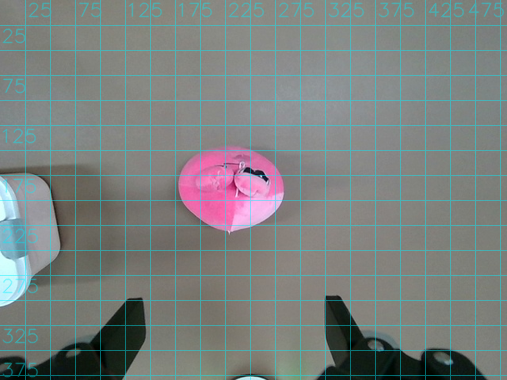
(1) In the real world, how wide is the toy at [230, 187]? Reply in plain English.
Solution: I'd estimate 0.182 metres.
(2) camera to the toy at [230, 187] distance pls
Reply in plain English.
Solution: About 0.476 metres.
